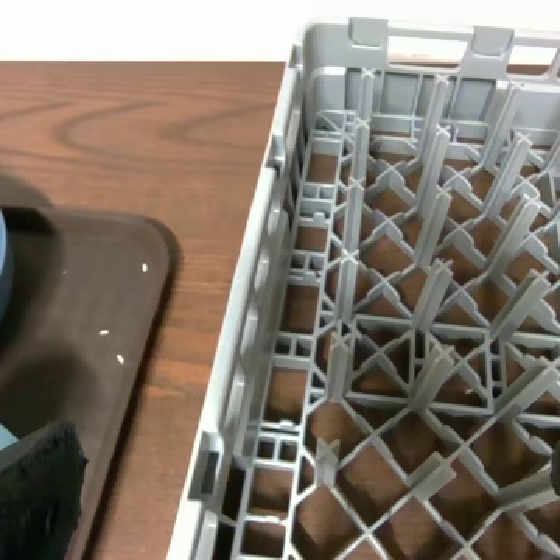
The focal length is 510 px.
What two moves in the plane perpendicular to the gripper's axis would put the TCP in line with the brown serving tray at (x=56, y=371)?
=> Left: 17.7 cm, down: 13.0 cm.
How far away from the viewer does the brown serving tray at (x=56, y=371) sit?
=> About 34.4 cm.
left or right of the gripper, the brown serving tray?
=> Left.
